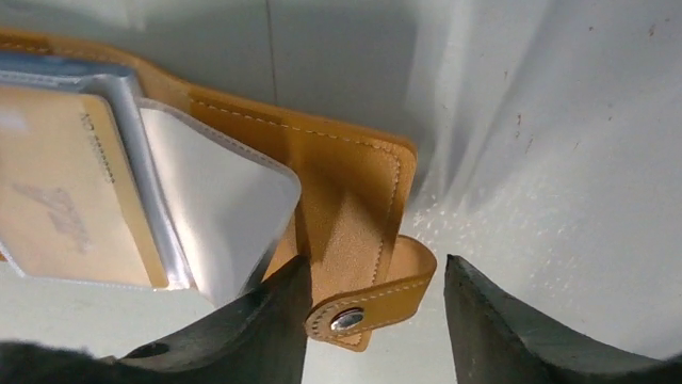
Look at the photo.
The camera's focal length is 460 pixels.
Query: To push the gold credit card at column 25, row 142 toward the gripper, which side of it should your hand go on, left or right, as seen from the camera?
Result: Left.
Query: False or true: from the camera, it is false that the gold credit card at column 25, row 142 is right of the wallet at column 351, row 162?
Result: True.
